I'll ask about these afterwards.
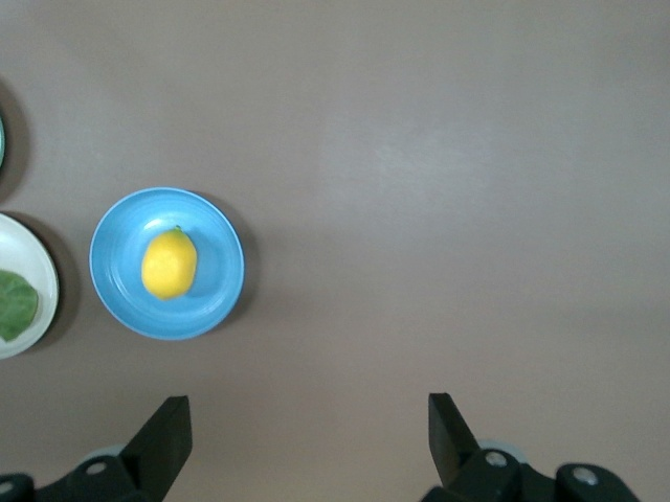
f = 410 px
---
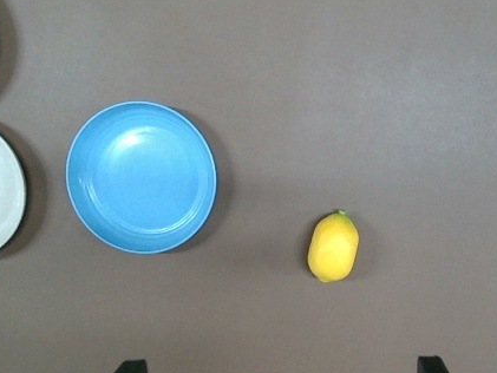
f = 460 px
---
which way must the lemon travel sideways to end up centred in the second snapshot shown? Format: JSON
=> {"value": "left"}
